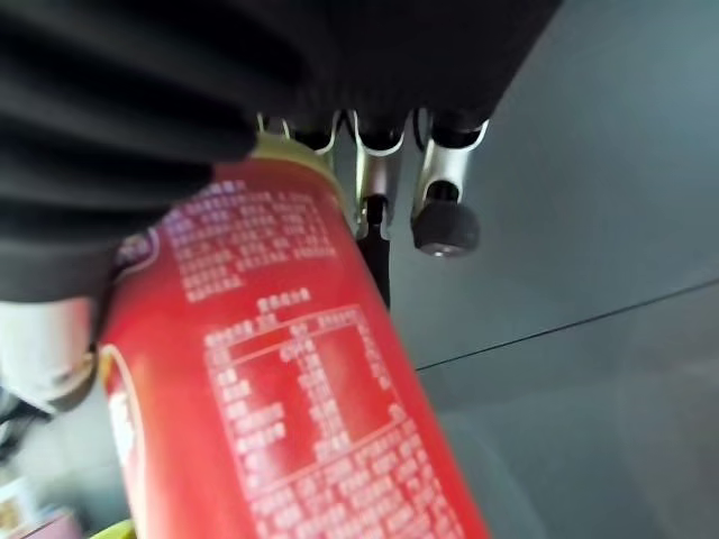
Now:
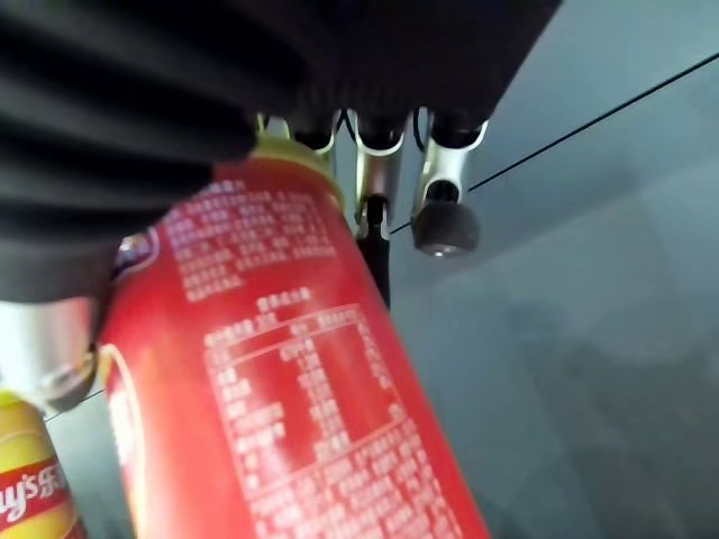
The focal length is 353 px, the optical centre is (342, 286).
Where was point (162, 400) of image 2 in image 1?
moved
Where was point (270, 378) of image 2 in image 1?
moved
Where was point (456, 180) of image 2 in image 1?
on the gripper
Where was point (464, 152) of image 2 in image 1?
on the gripper
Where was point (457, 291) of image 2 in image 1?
[654, 385]
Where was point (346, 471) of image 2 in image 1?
moved
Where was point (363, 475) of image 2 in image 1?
moved
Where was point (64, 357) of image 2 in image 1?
on the gripper
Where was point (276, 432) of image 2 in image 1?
moved
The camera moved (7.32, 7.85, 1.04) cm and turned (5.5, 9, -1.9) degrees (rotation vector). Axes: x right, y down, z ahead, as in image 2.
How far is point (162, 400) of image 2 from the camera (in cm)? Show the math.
Match in image 1: it moved, so can't triangulate
Estimated depth ≈ 6.3 cm
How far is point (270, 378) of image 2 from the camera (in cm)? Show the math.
Match in image 1: it moved, so can't triangulate
Estimated depth ≈ 6.3 cm
